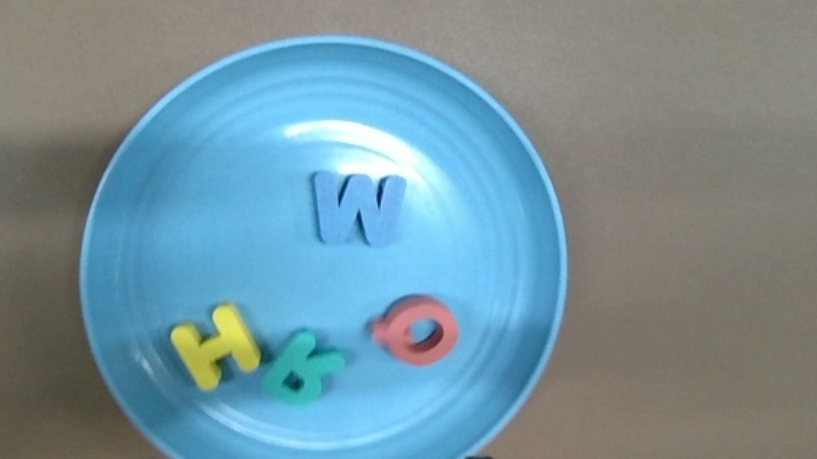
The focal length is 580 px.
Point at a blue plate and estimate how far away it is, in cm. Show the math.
Position in the image: (203, 221)
Opposite edges: (81, 271), (565, 271)
Size in the image = 565 − 81 = 484 px
True size ≈ 19.6 cm
Depth = focal length × true size / size in the image = 580 × 19.6 / 484 = 23.5 cm
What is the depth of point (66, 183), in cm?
23.8
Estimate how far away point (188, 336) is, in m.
0.246
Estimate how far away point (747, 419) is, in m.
0.301
